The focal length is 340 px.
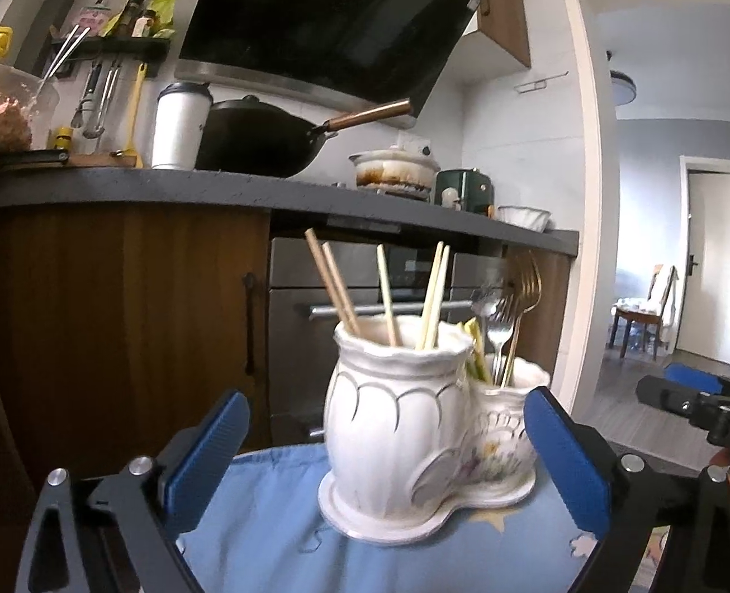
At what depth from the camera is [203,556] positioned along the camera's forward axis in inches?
6.12

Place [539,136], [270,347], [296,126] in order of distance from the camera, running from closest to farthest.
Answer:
[270,347] < [296,126] < [539,136]

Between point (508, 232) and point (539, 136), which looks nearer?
point (508, 232)

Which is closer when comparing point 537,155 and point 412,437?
point 412,437

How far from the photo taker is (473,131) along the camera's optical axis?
4.628ft

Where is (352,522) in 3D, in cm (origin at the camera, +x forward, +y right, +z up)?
(20.0, -1.1, -15.6)

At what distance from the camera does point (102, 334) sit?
37.3 cm

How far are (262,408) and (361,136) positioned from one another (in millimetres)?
1031

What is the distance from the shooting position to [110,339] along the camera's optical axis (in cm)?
38.0

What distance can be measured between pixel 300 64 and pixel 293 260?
0.789 m

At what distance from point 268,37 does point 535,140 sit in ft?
3.437

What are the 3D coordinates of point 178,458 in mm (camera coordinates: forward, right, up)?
(71, -48, -41)

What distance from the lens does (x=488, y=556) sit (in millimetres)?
181

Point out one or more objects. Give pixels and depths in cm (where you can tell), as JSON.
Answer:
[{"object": "white ceramic double holder", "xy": [404, 424], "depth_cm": 17.5}, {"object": "doorway", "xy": [712, 267]}, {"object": "wok", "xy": [259, 139], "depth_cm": 62.3}, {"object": "blue cartoon cloth", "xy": [332, 575], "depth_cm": 16.4}]

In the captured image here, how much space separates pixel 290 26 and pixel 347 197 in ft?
2.447

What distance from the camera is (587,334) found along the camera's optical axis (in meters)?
1.019

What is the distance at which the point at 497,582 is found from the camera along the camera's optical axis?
0.509ft

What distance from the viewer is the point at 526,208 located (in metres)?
1.032
